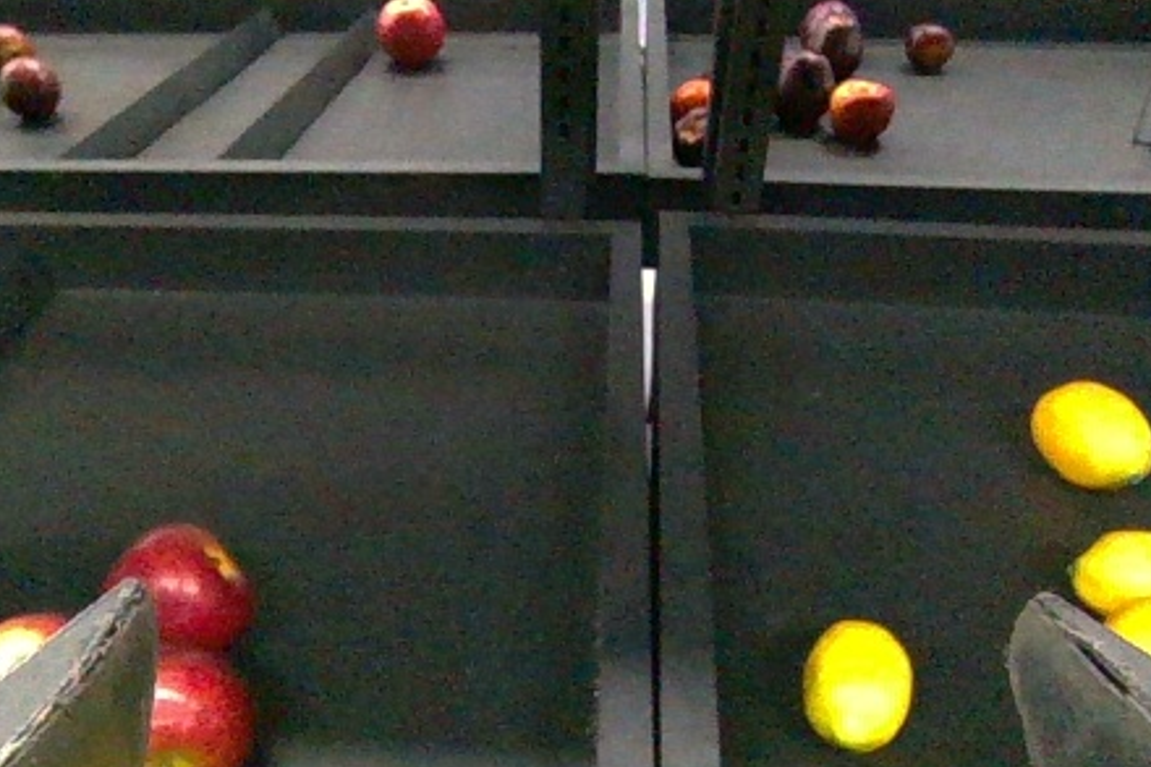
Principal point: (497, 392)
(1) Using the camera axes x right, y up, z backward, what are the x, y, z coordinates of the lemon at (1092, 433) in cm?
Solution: 40.2, -2.8, -70.1
